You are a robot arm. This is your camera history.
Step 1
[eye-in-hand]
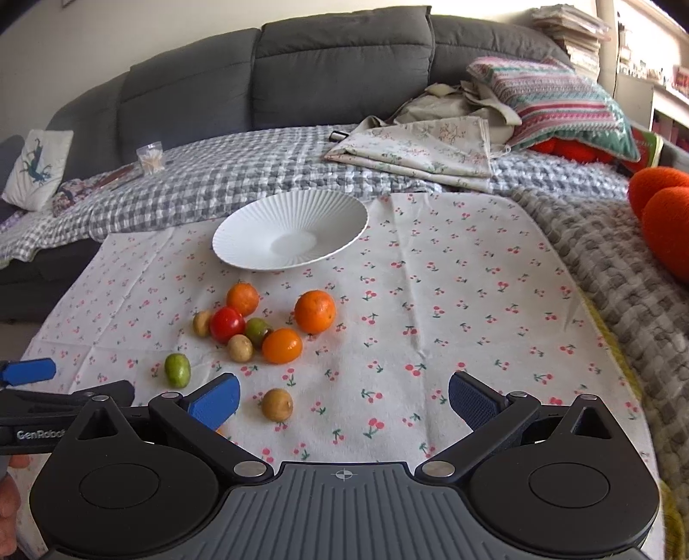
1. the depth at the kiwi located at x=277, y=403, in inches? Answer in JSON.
{"answer_in": 10}
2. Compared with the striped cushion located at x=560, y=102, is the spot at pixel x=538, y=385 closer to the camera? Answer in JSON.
{"answer": true}
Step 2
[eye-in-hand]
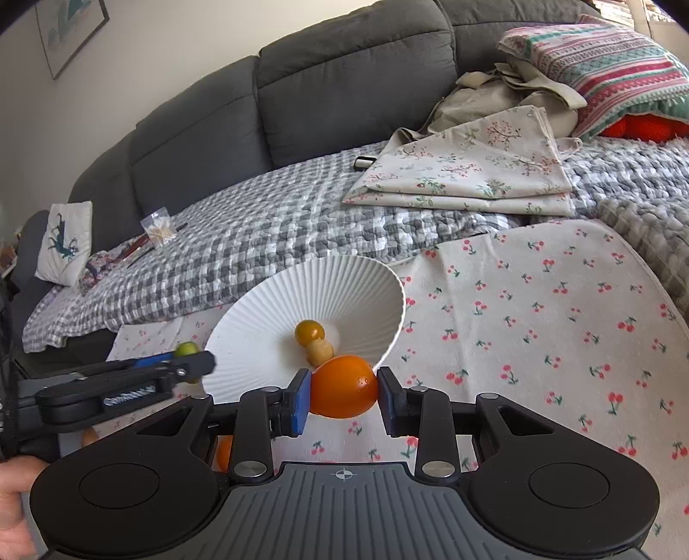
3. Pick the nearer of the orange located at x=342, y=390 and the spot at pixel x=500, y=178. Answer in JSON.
{"answer": "orange located at x=342, y=390"}
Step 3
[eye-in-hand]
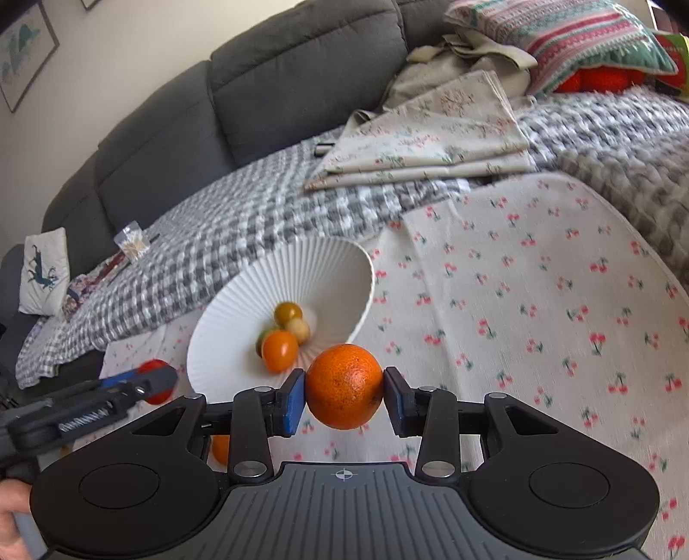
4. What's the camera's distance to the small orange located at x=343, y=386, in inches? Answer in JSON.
{"answer_in": 5}
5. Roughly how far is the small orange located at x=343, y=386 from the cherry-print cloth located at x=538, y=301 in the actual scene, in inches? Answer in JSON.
{"answer_in": 7}
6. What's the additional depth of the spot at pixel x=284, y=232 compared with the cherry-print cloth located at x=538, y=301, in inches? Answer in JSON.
{"answer_in": 8}
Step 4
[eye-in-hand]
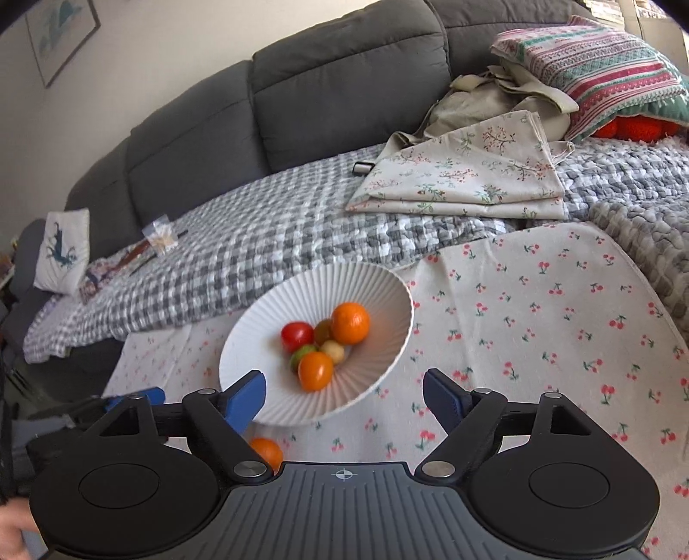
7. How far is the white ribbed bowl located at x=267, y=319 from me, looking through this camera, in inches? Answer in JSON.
{"answer_in": 15}
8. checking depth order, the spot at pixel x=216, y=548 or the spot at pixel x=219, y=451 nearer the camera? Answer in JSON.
{"answer": "spot at pixel x=216, y=548"}
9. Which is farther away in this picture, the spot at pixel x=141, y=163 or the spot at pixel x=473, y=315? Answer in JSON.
{"answer": "spot at pixel x=141, y=163"}
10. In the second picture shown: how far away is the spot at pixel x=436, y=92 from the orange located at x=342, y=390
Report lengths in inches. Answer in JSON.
{"answer_in": 31}
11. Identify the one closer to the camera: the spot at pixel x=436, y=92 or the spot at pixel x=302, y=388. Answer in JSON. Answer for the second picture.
{"answer": "spot at pixel x=302, y=388"}
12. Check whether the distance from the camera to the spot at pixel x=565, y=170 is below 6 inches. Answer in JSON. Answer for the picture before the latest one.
{"answer": false}
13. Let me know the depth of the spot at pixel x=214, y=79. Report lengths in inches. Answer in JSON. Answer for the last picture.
{"answer_in": 33}
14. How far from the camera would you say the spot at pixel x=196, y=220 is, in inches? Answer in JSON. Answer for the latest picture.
{"answer_in": 32}
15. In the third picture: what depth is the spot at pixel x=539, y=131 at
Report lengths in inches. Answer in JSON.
{"answer_in": 13}
